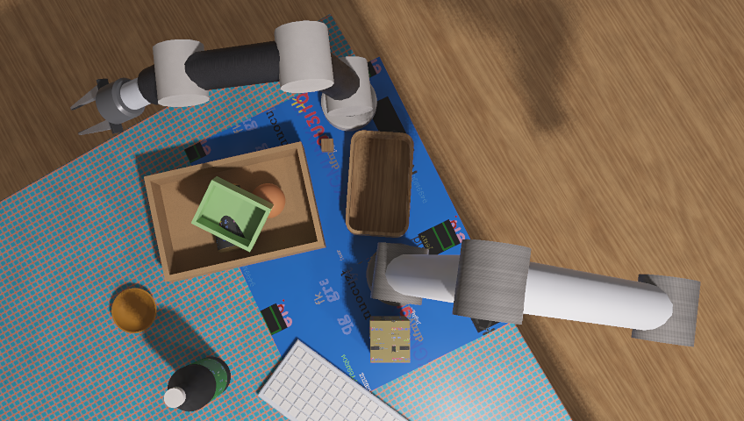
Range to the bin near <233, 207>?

1.54 meters

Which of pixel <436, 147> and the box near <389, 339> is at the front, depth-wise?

the box near <389, 339>

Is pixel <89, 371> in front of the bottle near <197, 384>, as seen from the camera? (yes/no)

no

